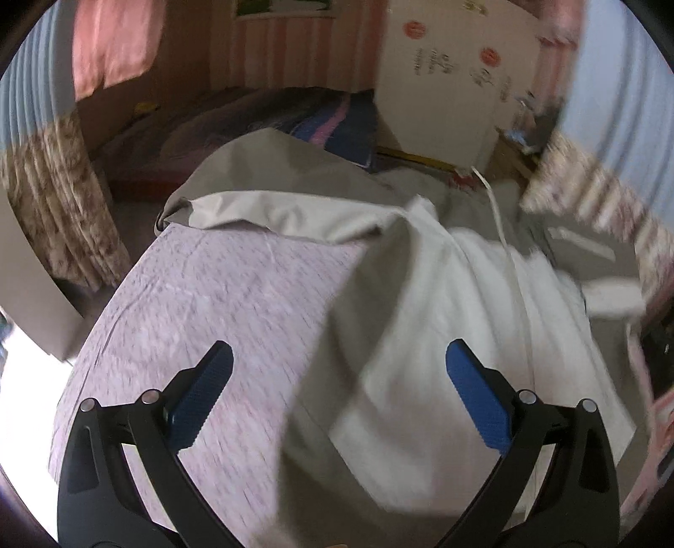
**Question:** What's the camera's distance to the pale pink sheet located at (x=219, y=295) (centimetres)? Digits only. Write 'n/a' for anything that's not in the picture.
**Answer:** 28.2

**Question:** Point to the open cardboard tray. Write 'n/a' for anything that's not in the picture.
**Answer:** n/a

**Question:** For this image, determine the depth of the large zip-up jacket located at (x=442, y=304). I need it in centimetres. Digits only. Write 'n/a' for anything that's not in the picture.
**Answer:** 28.8

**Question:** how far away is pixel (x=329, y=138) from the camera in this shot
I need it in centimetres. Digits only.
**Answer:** 121.9

